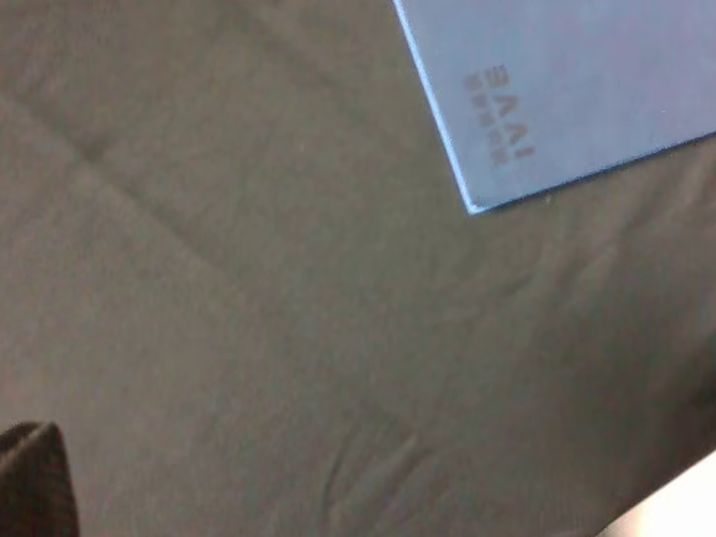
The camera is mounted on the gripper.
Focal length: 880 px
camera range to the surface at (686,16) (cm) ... 38.7
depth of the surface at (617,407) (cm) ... 37.9
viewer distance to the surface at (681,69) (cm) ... 38.5
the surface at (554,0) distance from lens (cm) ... 38.6
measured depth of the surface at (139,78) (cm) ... 39.9
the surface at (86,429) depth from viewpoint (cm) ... 38.6
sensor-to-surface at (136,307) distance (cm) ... 39.0
